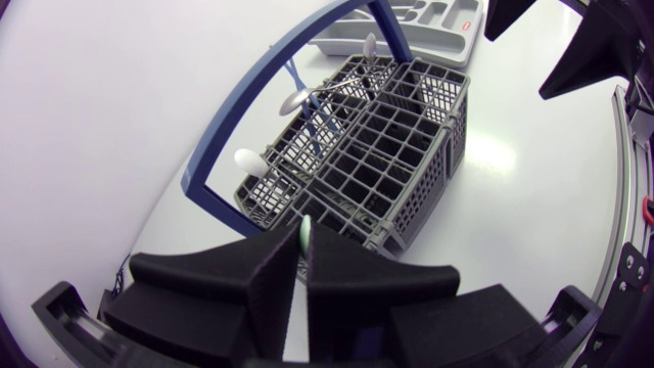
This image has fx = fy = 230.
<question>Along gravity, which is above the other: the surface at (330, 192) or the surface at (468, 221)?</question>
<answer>The surface at (330, 192).</answer>
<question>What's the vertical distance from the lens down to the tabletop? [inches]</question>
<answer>10.3 inches.</answer>
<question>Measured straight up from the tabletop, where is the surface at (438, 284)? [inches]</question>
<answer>8.4 inches.</answer>
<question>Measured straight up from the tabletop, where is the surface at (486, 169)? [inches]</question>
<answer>0.0 inches.</answer>
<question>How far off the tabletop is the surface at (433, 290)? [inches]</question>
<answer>8.3 inches.</answer>
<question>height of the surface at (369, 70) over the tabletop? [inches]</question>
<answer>4.6 inches.</answer>
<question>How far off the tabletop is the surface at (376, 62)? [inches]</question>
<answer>4.7 inches.</answer>
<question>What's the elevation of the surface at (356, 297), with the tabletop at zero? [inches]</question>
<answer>8.6 inches.</answer>
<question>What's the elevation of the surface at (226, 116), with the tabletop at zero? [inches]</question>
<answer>8.4 inches.</answer>
